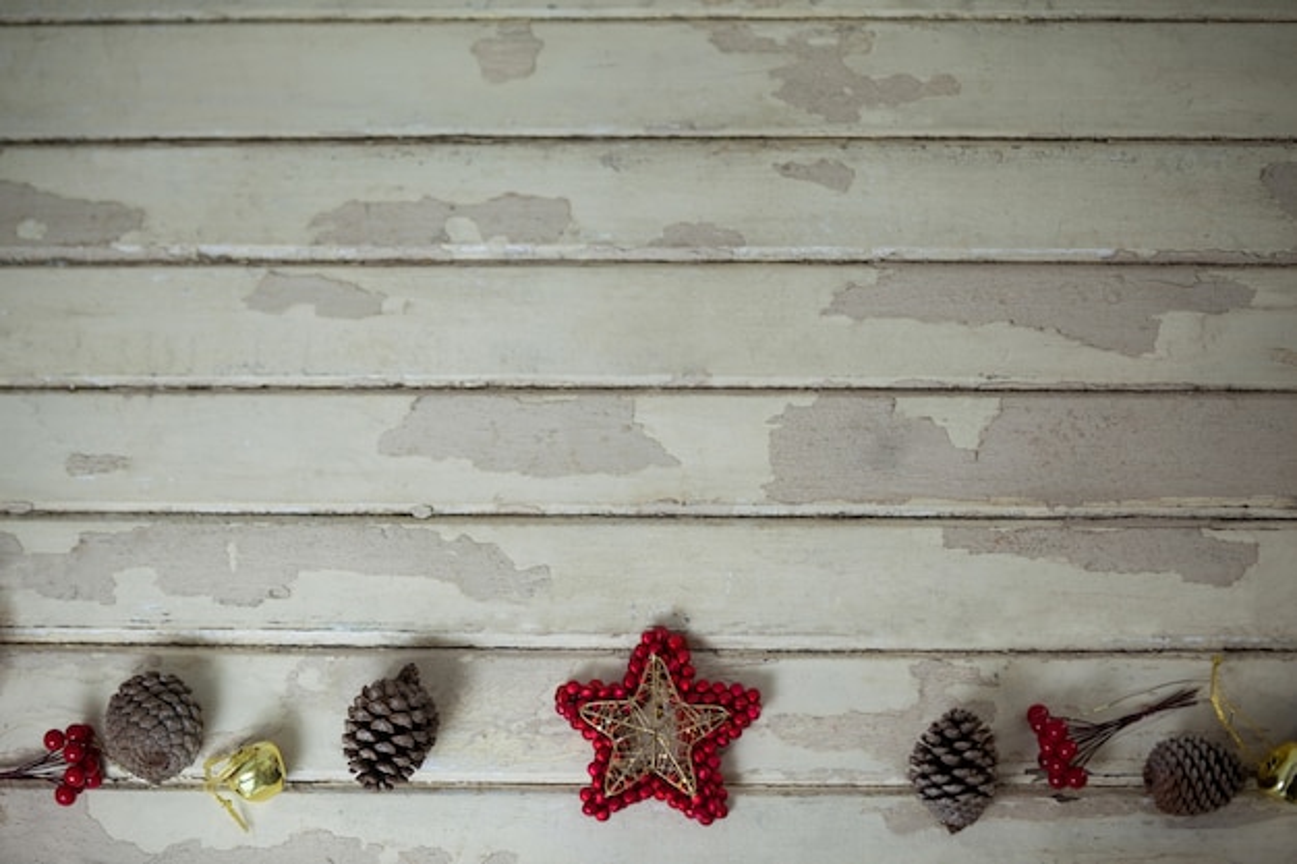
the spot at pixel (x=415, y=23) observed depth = 687 millimetres
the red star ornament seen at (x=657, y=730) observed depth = 651 millimetres
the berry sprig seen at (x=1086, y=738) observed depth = 659 millimetres
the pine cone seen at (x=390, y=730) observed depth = 633 millimetres
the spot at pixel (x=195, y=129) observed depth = 681 millimetres
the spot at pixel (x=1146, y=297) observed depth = 671 millimetres
